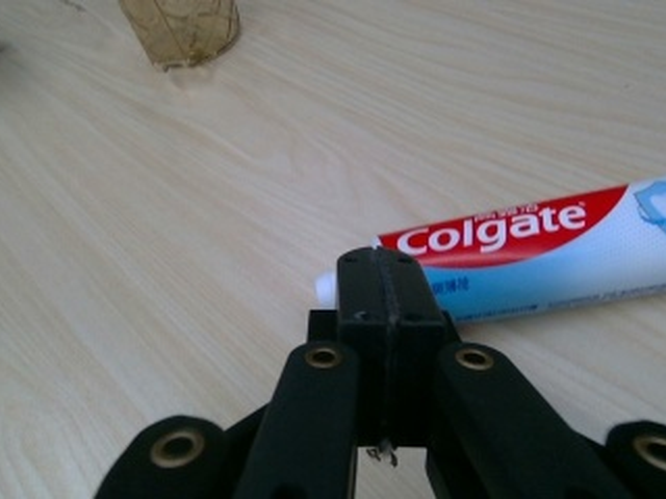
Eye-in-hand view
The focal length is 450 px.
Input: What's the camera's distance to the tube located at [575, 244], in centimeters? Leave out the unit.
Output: 16.1
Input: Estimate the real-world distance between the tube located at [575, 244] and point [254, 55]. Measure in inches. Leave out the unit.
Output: 9.6
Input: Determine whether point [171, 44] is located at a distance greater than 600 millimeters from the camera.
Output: No.
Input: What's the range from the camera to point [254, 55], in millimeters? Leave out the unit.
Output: 310
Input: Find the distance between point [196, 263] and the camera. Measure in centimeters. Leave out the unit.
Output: 21.6
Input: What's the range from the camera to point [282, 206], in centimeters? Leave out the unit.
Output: 22.9
